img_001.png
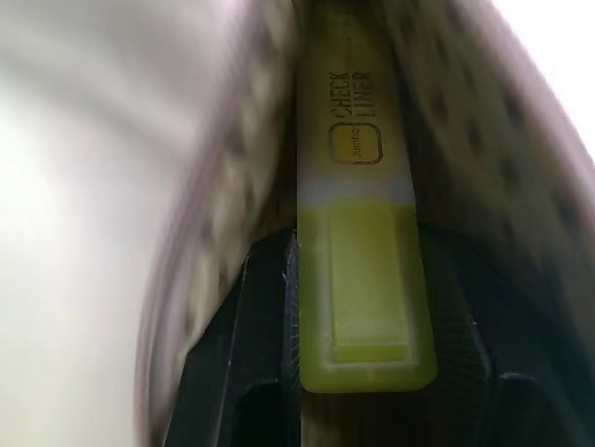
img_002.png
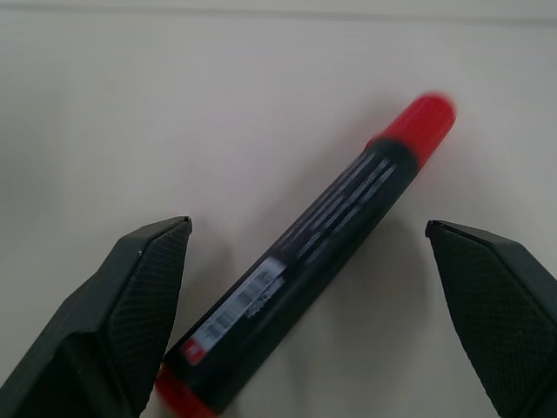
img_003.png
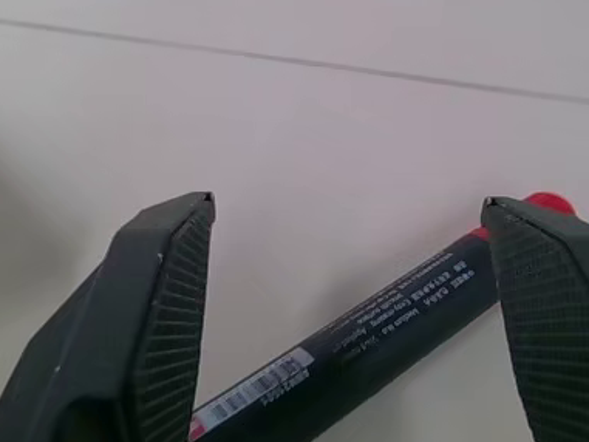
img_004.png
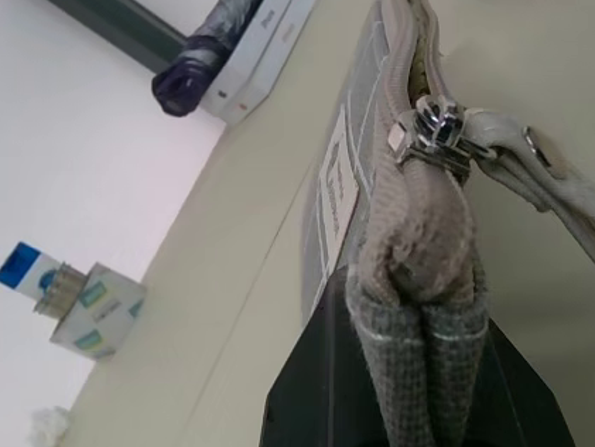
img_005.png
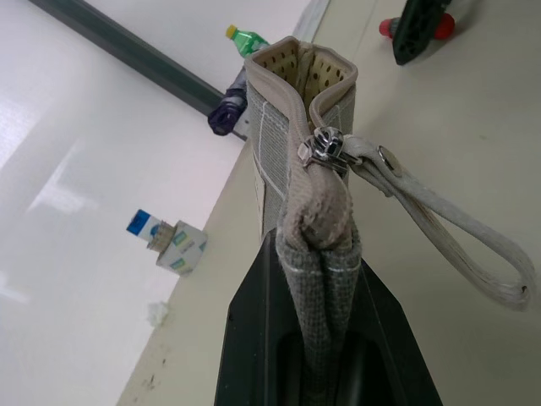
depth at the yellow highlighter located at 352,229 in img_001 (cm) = 8.2
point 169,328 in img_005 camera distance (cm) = 53.8
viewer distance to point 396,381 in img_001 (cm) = 7.4
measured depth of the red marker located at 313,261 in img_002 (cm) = 8.4
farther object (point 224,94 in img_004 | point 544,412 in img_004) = point 224,94 in img_004
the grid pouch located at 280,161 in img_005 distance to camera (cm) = 12.2
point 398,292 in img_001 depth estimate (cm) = 7.8
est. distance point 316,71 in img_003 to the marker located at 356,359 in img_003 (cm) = 11.6
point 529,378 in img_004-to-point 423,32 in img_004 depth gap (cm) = 4.2
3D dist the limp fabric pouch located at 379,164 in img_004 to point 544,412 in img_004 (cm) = 3.7
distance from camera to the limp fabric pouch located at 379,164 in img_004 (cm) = 7.4
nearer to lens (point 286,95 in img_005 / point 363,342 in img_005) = point 363,342 in img_005
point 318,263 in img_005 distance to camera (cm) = 6.0
